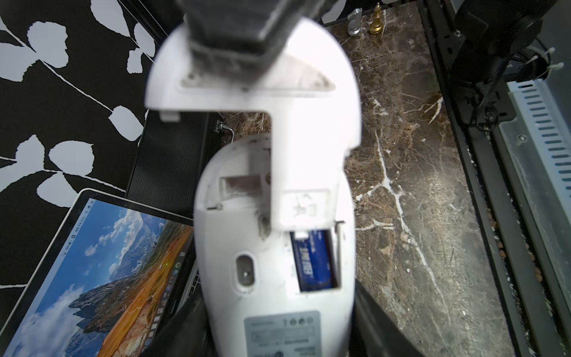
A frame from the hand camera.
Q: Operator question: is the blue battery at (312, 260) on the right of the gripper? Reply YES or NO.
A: YES.
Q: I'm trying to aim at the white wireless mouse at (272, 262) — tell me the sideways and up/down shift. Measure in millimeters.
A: Left 3 mm and up 31 mm.
